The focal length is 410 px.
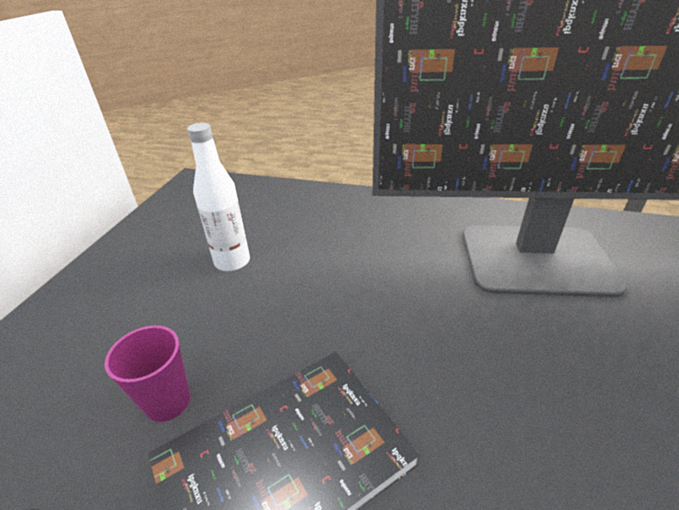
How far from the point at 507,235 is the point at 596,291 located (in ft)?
0.546

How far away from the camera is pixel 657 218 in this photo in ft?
2.484

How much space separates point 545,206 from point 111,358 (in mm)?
607

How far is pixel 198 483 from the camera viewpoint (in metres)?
0.396

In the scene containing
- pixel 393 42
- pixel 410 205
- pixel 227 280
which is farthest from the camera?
pixel 410 205

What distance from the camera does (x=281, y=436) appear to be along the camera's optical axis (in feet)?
1.409

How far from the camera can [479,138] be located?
55.2 centimetres

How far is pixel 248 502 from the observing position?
0.380m

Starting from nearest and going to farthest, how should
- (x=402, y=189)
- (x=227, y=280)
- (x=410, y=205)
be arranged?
(x=402, y=189), (x=227, y=280), (x=410, y=205)

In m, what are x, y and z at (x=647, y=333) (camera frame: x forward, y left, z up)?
(0.547, -0.410, -0.105)

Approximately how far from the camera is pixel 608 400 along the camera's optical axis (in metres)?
0.473

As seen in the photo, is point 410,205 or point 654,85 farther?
point 410,205

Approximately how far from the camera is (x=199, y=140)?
555 mm

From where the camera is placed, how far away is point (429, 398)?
48.3cm

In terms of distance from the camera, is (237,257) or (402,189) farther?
(237,257)

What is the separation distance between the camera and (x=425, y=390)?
49.1cm

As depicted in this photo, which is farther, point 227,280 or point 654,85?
point 227,280

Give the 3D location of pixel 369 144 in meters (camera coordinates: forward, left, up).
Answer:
(2.707, -0.198, 0.724)

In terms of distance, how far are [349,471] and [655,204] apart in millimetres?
2301

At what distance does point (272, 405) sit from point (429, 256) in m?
0.364

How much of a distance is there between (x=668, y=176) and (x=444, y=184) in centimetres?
30.0

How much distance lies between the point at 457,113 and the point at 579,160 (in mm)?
184

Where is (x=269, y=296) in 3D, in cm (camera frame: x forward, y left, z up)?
(62.7, 10.7, -6.3)
